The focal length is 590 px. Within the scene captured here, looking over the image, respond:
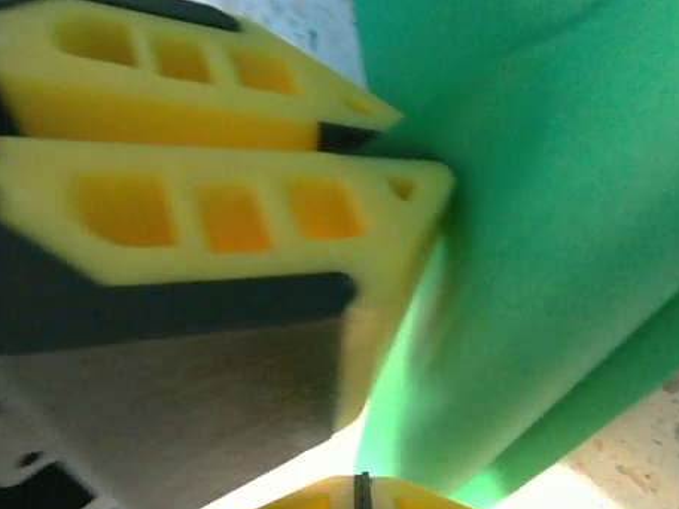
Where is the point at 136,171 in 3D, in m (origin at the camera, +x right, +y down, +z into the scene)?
(-0.021, -0.009, 0.062)

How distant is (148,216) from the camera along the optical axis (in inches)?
2.50

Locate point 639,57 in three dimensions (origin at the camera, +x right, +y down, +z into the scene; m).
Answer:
(0.035, -0.023, 0.068)

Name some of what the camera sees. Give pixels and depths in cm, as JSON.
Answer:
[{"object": "paper", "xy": [591, 195], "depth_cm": 7.2}]

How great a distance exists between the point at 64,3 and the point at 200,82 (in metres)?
0.020

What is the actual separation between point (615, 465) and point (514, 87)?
5.8 centimetres

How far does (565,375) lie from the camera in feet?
0.268

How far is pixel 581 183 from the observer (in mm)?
73

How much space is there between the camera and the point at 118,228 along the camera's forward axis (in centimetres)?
6.3

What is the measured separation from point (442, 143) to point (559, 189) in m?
0.021

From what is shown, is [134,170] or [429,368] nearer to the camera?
[134,170]

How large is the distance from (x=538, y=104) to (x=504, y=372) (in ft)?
0.124

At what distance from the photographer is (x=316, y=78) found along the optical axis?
9.0 centimetres

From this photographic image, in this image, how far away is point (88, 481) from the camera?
6.5 centimetres

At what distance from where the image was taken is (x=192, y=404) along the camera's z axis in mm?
60

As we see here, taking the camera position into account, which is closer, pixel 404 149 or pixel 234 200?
pixel 234 200

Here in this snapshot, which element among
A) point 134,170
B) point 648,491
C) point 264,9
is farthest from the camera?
point 264,9

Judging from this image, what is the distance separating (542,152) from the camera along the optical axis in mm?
77
